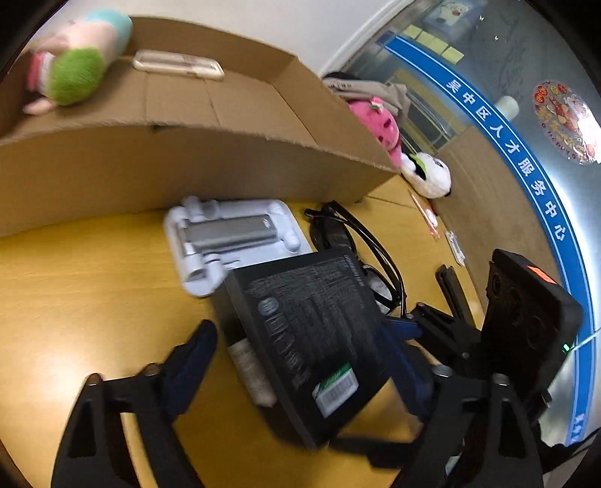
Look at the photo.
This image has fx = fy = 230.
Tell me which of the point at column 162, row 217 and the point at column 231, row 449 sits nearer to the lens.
point at column 231, row 449

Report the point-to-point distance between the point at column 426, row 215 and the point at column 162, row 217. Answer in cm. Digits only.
57.1

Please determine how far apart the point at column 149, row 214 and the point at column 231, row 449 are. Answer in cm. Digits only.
16.5

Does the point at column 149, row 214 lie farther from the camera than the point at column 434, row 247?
no

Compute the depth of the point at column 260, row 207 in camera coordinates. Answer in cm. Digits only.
18.7

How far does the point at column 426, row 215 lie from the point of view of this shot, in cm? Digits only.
51.7

